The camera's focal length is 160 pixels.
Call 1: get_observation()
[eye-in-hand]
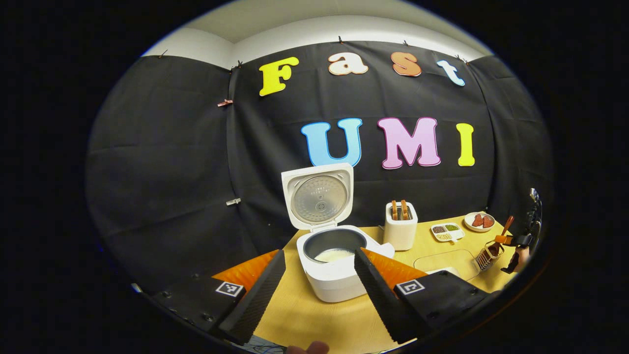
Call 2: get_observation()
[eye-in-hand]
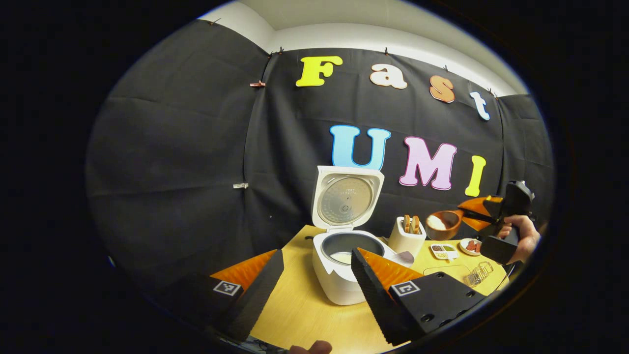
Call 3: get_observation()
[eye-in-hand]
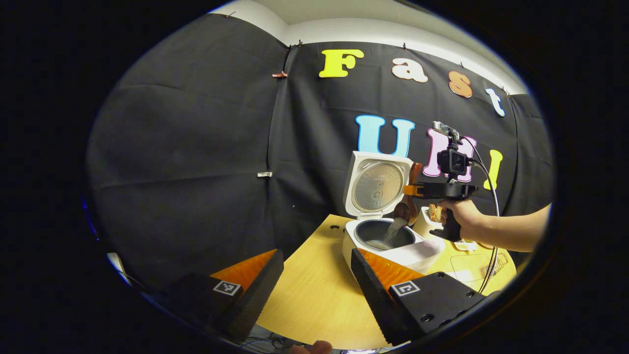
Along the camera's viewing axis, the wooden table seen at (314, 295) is 32.4 cm out.
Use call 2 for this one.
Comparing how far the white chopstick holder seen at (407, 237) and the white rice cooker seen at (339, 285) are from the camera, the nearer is the white rice cooker.
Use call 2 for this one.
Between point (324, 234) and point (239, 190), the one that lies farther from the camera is point (239, 190).
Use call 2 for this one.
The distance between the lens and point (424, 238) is 46.4 cm.
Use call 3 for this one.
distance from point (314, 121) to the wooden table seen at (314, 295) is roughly 90.8 cm
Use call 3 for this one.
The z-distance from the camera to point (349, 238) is 43.4 cm.
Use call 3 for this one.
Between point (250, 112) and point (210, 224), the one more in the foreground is point (210, 224).
